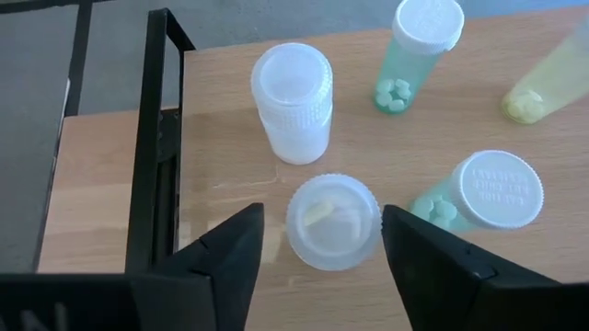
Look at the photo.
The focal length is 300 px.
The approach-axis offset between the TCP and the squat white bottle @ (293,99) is 0.6 inches.
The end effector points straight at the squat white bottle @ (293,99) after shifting 0.5 inches to the left and 1.6 inches up.
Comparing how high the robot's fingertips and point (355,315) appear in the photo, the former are higher.
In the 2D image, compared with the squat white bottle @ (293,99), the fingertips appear lower.
